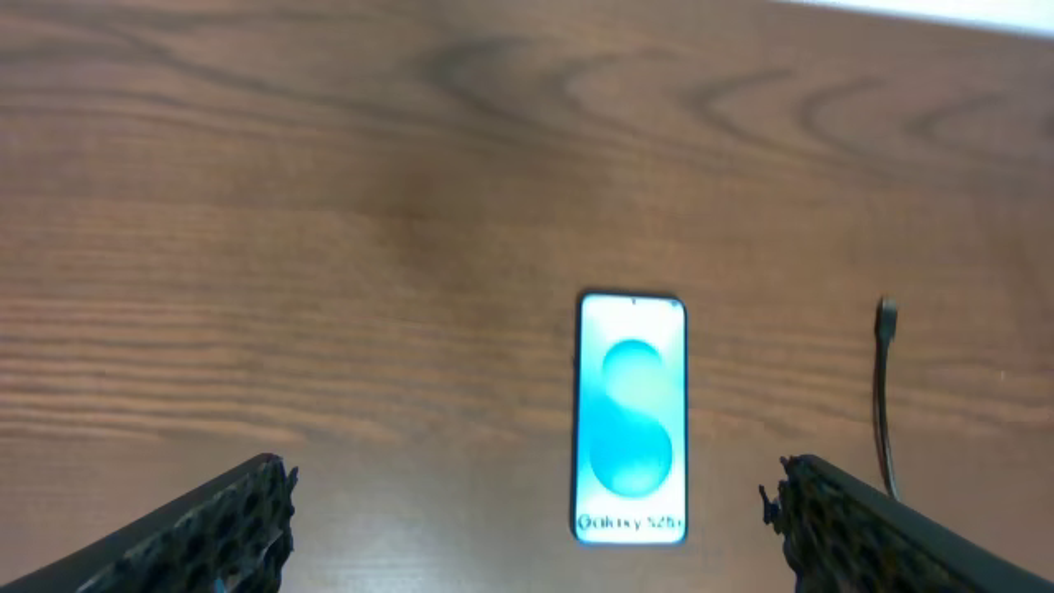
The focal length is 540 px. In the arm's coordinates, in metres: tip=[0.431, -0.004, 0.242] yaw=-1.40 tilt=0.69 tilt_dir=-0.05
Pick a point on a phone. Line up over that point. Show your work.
Phone: at (631, 340)
Where the gripper would land: (456, 432)
Error right in the picture ≈ 0.113 m
Error up in the picture ≈ 0.061 m
Picture right, in the arm's axes = (cos(yaw), sin(yaw)) = (cos(-1.40), sin(-1.40)) = (0.170, -0.985)
Picture up, in the arm's axes = (-sin(yaw), cos(yaw)) = (0.985, 0.170)
Move = error right × picture right + error up × picture up = 0.113 × (0.170, -0.985) + 0.061 × (0.985, 0.170) = (0.079, -0.101) m
New position = tip + move = (0.431, -0.004) + (0.079, -0.101) = (0.510, -0.105) m
Length of the move = √(0.079² + (-0.101)²) = 0.128 m
Already lined up (within 0.02 m)? 0.128 ≥ 0.02, so no
